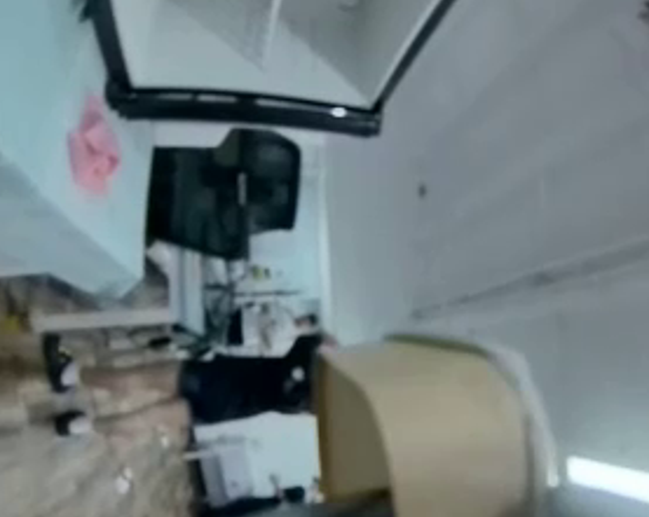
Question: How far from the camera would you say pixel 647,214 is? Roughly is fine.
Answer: It's about 68 in away.

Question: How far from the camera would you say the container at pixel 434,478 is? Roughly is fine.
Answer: It's about 3 in away.

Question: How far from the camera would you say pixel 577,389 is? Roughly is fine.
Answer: It's about 87 in away.

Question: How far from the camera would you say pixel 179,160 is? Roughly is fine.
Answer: It's about 45 in away.

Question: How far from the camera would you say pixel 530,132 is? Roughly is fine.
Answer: It's about 114 in away.

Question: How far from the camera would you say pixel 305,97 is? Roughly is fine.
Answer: It's about 26 in away.

